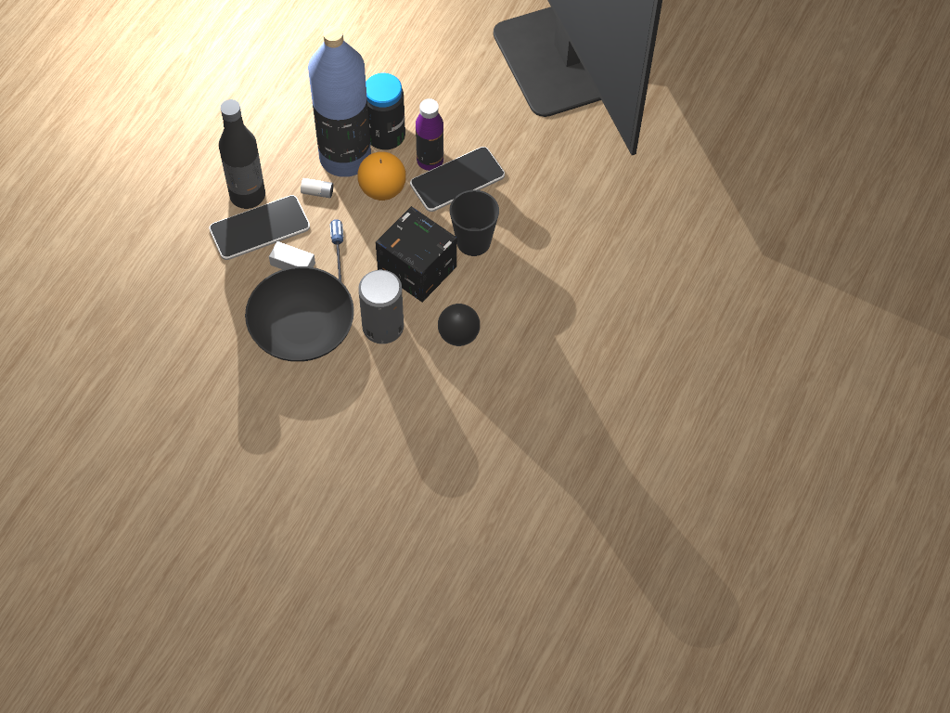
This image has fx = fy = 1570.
[request] Work out how far the bottle at (240, 159) is from the camera's viewpoint. I need it in metres. Roughly is fine.
[reply] 2.5
[request] At what distance from the camera does the point at (804, 274) appear (metres)? Roughly is fine.
[reply] 2.5
[request] Estimate the distance from the camera to the point at (354, 563). I need it in metres. Roughly is fine.
[reply] 2.3
[request] Less than 1 meter between the lens and the point at (260, 239)? (yes/no)
[reply] no
[request] Under 4 meters from the camera, the screwdriver at (337, 239)? (yes/no)
[reply] yes
[request] camera to the point at (340, 147) distance pls
I need it in metres. Roughly is fine.
[reply] 2.6
[request] Could you estimate how far the can at (381, 306) is from the camera (metres)? Roughly is fine.
[reply] 2.4
[request] Length of the straight line joining the screwdriver at (337, 239) and the can at (381, 306) (metres)? Roughly is fine.
[reply] 0.2
